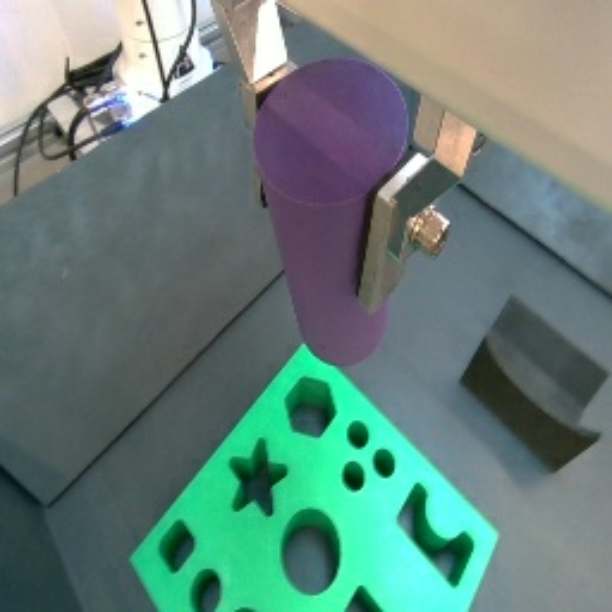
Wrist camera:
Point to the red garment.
red garment not visible

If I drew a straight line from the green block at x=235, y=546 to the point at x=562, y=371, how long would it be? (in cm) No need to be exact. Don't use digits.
thirty-nine centimetres

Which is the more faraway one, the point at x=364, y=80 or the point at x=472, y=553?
the point at x=472, y=553

